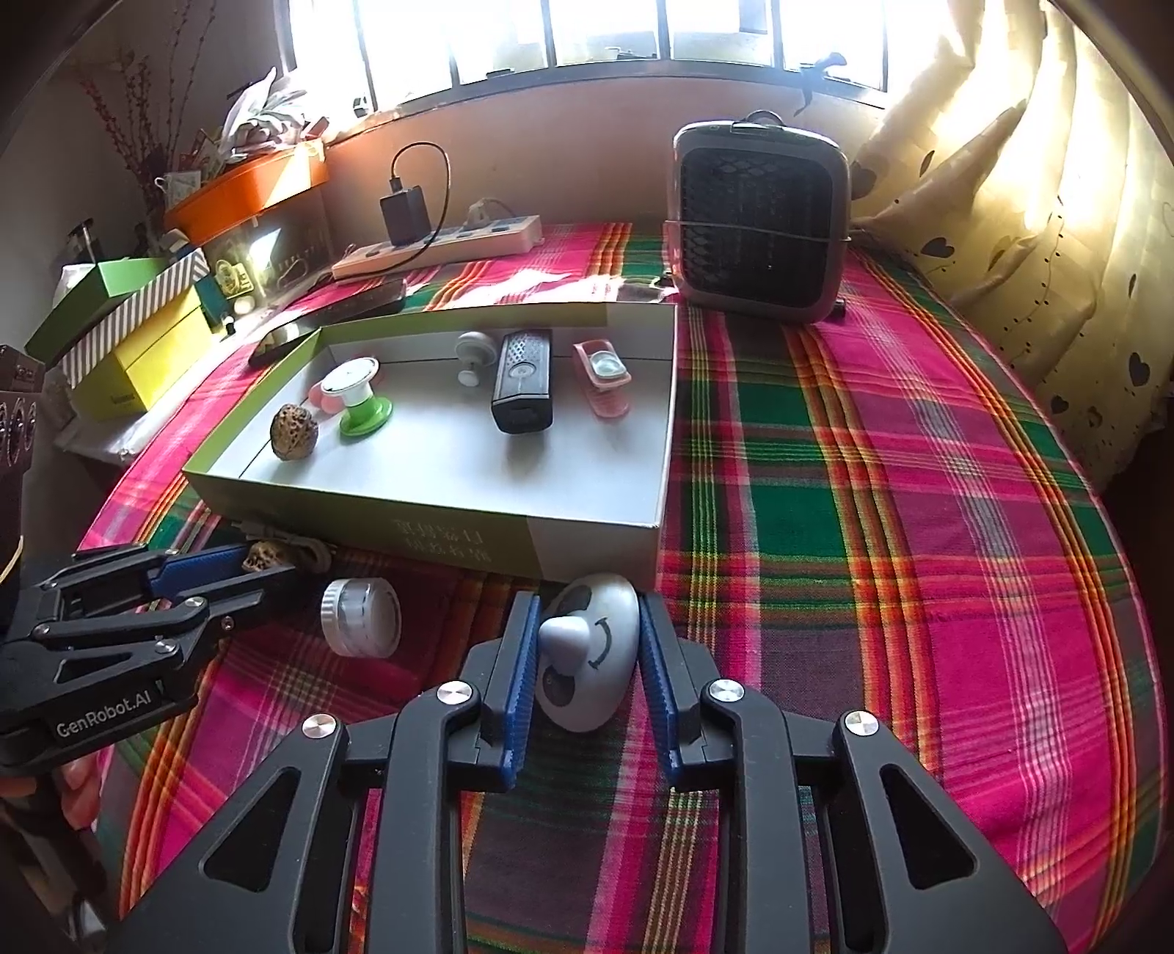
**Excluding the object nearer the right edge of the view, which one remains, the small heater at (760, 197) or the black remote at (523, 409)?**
The black remote

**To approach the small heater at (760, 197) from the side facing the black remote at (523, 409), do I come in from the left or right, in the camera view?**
Left

